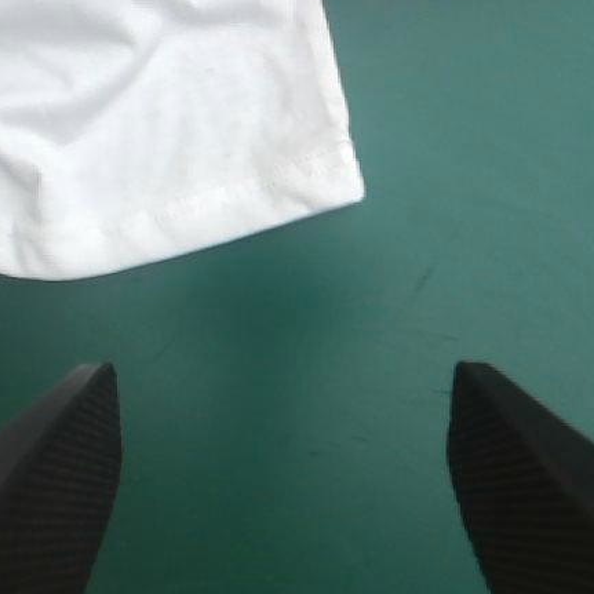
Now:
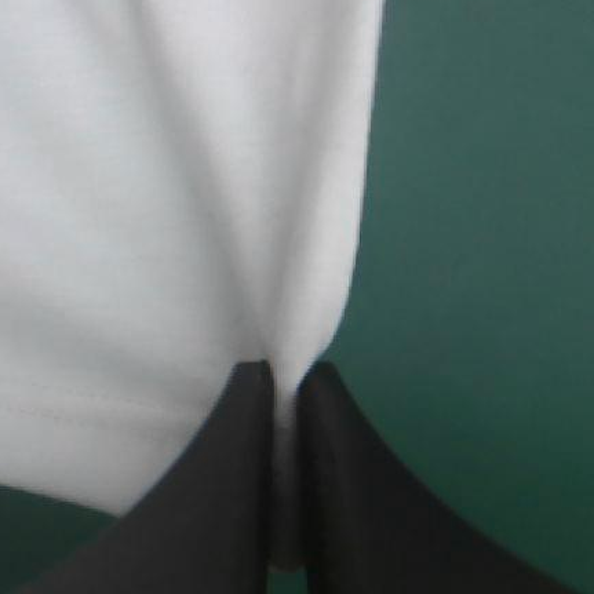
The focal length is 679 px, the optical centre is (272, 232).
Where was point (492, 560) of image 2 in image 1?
on the gripper
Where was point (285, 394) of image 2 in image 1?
moved
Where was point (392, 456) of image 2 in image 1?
on the gripper
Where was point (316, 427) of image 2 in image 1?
on the gripper
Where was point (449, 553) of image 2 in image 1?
on the gripper
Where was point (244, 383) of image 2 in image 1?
on the gripper
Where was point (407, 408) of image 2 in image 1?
out of view
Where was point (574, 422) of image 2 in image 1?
out of view
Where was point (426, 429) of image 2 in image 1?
out of view
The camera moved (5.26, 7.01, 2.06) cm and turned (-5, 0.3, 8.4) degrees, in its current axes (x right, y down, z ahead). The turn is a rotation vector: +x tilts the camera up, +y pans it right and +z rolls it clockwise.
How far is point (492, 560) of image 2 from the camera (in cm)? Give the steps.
Same point in image 1: it moves with the camera, so can't triangulate
Depth by eye ≈ 6.5 cm
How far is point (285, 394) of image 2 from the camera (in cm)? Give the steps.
Same point in image 1: it moved, so can't triangulate
Depth by eye ≈ 11.6 cm
